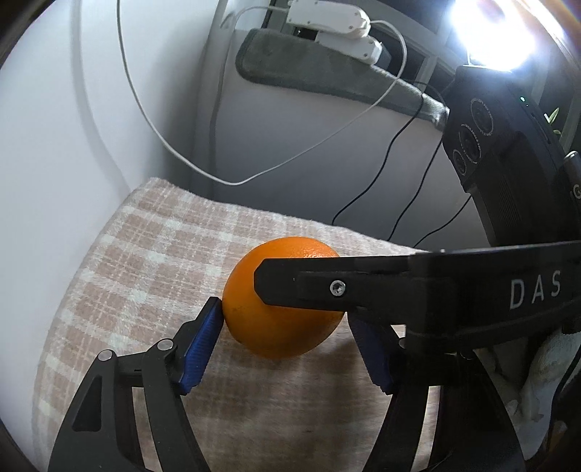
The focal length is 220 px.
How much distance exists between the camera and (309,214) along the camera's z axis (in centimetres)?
41.4

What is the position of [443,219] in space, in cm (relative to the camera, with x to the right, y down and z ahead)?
(33.7, -4.6, 39.0)

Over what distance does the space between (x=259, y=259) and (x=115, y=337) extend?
11.6cm

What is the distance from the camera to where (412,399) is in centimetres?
4.3

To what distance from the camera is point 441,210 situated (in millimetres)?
375

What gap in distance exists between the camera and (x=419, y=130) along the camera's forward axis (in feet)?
0.909

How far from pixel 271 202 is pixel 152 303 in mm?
301

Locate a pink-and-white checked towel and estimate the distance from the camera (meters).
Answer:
[145,261], 0.153 meters

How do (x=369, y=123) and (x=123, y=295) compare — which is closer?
(x=123, y=295)

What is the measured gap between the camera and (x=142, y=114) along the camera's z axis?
16.2 centimetres

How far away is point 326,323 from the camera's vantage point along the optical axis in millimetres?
99

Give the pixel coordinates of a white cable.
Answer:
[141, 109]

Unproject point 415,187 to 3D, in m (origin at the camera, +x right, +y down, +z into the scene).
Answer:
(0.235, -0.099, 0.349)

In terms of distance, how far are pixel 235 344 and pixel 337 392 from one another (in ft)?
0.260

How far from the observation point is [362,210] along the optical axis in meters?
0.396

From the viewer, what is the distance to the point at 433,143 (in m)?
0.285

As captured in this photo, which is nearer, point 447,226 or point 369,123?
point 369,123

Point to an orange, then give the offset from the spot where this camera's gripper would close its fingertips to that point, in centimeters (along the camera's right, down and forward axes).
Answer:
(283,316), offset (-0.1, -0.2, -3.7)

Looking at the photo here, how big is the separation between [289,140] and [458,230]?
422mm

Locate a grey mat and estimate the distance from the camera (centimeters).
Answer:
(309,69), 24.0 centimeters
